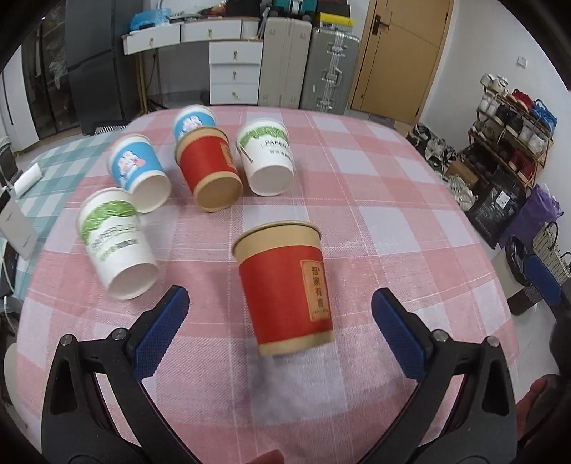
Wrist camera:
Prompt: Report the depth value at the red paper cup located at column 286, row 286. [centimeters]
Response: 13.3 centimeters.

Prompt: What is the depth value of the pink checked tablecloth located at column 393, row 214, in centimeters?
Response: 28.0 centimeters.

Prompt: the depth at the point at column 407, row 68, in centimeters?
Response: 158.8 centimeters.

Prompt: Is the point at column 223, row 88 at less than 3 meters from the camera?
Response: Yes.

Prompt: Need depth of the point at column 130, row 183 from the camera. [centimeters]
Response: 19.3 centimeters.

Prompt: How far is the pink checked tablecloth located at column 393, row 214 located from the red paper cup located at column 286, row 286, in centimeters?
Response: 22.0 centimeters.

